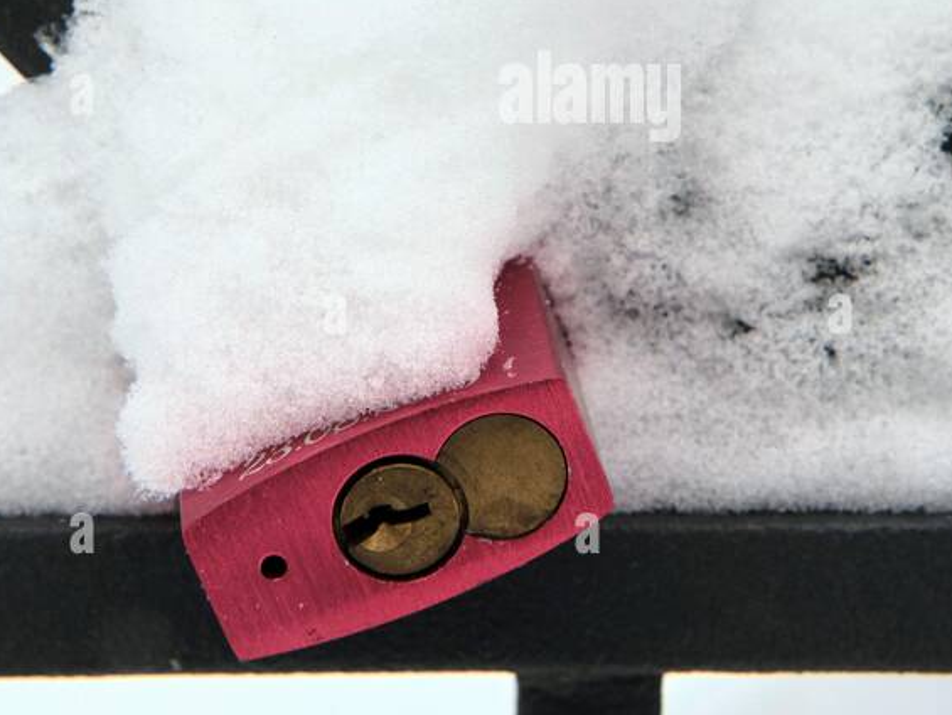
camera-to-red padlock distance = 17 cm
